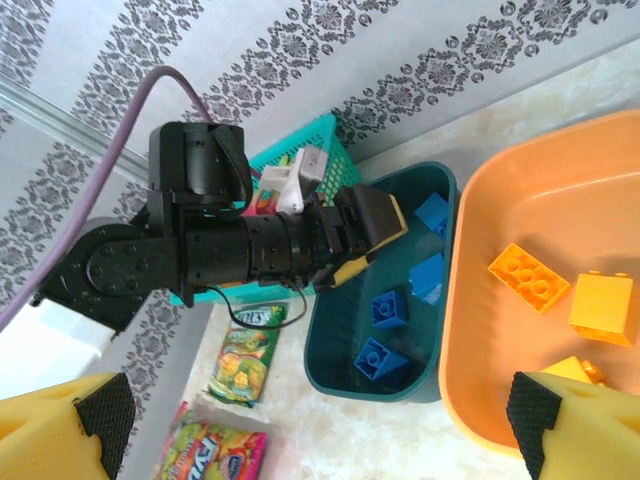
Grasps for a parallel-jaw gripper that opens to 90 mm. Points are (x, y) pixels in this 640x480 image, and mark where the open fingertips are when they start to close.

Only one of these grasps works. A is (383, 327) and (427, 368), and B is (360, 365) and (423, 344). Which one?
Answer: B

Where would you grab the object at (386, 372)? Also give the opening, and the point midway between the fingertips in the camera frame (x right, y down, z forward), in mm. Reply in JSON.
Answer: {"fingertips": [[359, 375], [426, 359]], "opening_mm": 82, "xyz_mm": [70, 123, 390]}

